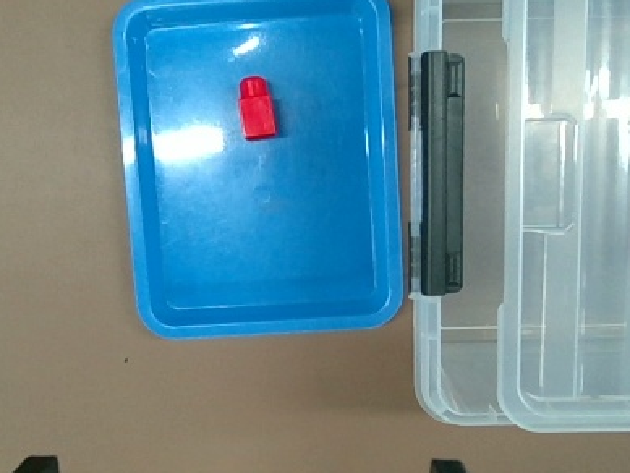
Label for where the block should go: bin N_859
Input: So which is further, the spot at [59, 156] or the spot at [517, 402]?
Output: spot at [59, 156]
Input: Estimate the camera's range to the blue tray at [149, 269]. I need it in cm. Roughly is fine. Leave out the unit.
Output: 61
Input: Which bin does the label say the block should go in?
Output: The label says the block should go in bin N_859.
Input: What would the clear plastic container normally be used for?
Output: Storing things
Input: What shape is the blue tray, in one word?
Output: Rectangular
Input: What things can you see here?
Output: A tray, a small block and a clear plastic container
